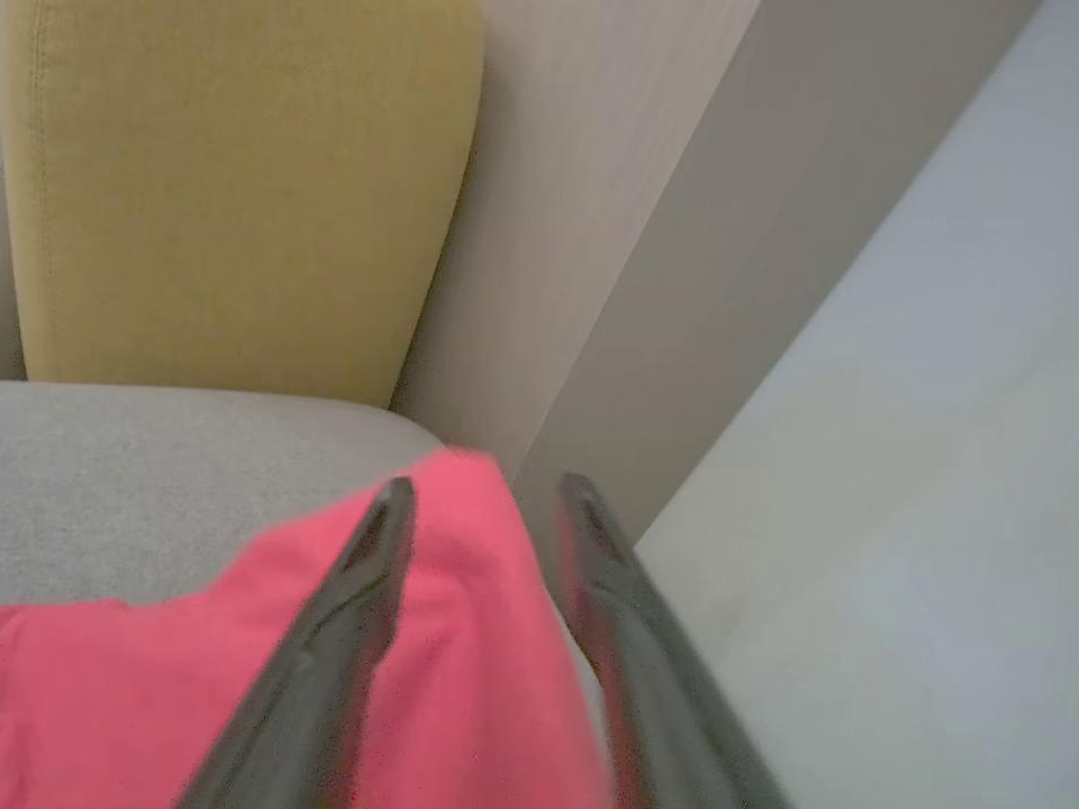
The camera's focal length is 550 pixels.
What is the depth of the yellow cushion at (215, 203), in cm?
36.3
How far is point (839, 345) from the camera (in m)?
0.42
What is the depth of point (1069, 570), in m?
0.31
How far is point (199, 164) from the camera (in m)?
0.34
